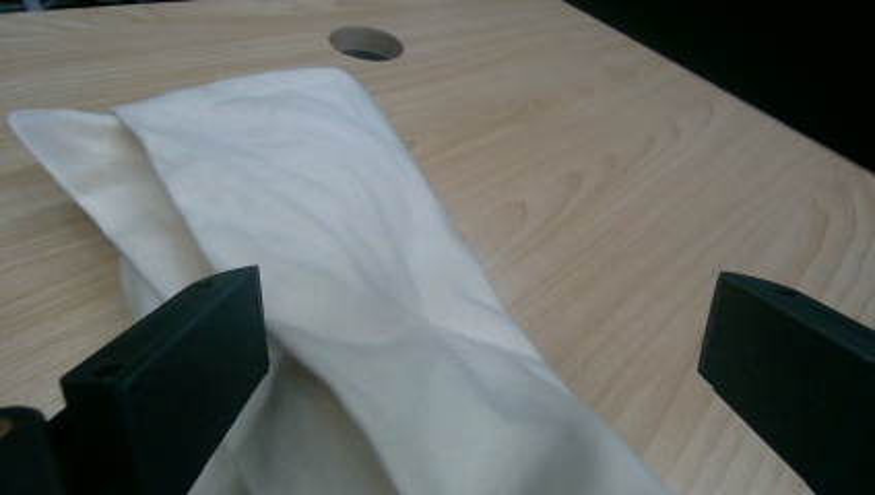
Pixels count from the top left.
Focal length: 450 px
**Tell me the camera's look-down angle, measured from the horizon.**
47 degrees

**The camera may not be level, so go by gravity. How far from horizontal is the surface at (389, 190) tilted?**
24 degrees

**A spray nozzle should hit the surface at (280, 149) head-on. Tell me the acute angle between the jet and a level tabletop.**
85 degrees

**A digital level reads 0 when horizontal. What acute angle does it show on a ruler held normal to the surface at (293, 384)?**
64 degrees

